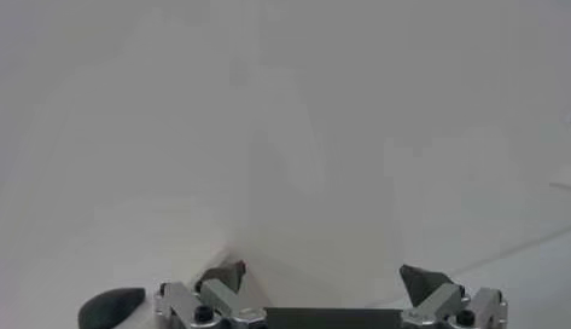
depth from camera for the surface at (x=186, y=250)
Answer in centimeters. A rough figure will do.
72 cm

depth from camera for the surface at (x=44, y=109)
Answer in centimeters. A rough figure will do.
72 cm

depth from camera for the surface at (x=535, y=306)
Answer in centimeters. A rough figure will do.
47 cm

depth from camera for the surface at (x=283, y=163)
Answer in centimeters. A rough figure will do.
67 cm

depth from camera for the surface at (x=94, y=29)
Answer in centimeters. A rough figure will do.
68 cm

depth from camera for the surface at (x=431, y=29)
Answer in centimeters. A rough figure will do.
59 cm

